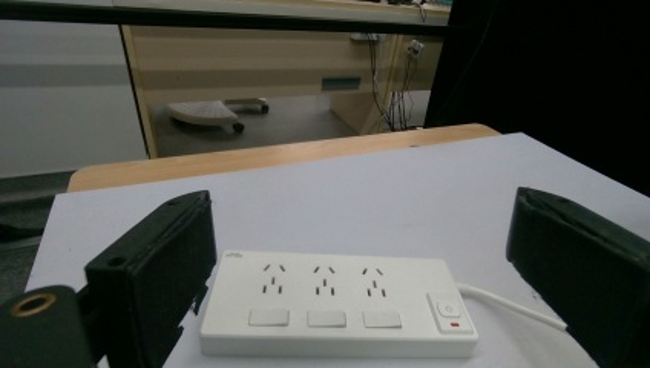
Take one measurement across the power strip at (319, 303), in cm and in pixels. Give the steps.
True span ≈ 21.2 cm
Opposite edges: (209, 303), (465, 305)
Span in the image = √((465 − 209)² + (305 − 303)²) = 256 px
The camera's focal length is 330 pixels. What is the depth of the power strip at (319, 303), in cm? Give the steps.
Distance from the camera = focal length × true span ÷ span in the image = 330 × 21.2 ÷ 256 = 27.3 cm
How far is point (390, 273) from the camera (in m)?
0.305
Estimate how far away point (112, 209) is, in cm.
37.0
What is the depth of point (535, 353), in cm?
28.0
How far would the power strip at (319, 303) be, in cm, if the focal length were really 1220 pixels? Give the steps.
Distance from the camera = focal length × true span ÷ span in the image = 1220 × 21.2 ÷ 256 = 101.0 cm
